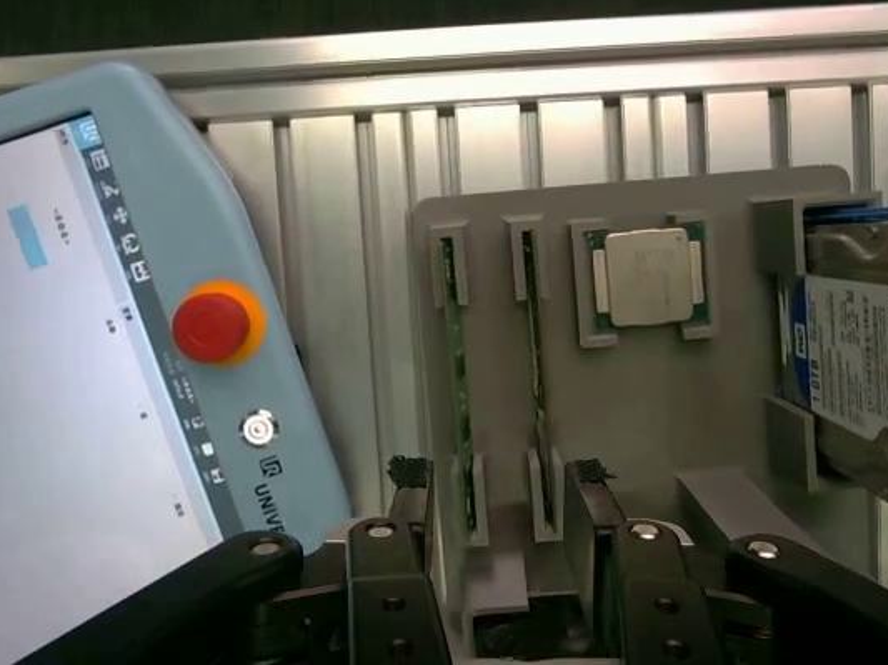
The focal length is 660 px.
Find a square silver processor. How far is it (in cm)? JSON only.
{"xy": [648, 260], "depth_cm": 29.7}
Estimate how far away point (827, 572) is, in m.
0.091
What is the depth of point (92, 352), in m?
0.292
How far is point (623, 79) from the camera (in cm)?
31.4
